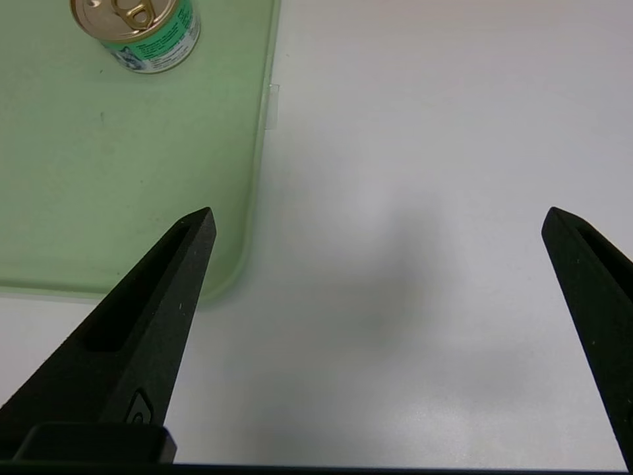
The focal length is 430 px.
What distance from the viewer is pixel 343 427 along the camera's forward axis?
0.715ft

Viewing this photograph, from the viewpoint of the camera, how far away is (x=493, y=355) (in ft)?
0.723

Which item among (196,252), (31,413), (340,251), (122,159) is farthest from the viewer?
(122,159)

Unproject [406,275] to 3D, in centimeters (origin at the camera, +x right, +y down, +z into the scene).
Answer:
(5.0, 2.1, 23.7)

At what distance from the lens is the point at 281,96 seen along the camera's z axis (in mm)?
276

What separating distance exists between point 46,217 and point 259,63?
0.162 meters

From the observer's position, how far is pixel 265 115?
0.272 m

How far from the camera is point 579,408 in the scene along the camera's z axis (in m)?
0.209

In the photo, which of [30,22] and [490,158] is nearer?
[490,158]

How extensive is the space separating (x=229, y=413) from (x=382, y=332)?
9.1 centimetres

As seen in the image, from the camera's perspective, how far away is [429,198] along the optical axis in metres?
0.248

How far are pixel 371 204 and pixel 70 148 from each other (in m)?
0.192

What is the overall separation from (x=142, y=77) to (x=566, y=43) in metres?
0.277

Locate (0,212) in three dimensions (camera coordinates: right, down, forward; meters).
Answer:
(-0.190, -0.015, 0.269)

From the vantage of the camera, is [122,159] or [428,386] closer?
[428,386]

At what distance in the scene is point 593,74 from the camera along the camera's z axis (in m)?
0.262

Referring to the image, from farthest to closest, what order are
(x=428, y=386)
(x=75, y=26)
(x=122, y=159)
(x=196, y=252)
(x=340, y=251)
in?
(x=75, y=26)
(x=122, y=159)
(x=340, y=251)
(x=428, y=386)
(x=196, y=252)

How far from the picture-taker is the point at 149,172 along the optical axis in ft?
0.878

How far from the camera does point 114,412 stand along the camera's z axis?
72 mm

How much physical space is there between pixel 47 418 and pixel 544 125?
10.92 inches

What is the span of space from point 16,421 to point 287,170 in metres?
0.208

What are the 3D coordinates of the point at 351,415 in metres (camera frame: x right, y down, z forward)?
(0.018, 0.092, 0.219)
